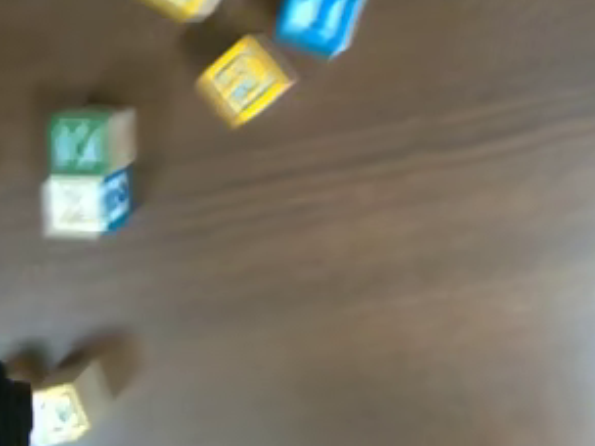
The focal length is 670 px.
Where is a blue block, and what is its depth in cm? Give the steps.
Location: (326, 1)
Opposite edges: (284, 0), (355, 26)
Size in the image = sqrt((355 - 284)^2 + (26 - 0)^2) = 76 px
Physical size ≈ 3.5 cm
Depth = focal length * physical size / size in the image = 670 * 3.5 / 76 = 30.9 cm
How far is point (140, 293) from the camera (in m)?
0.380
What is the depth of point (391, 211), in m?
0.351
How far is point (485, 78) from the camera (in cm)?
33.2
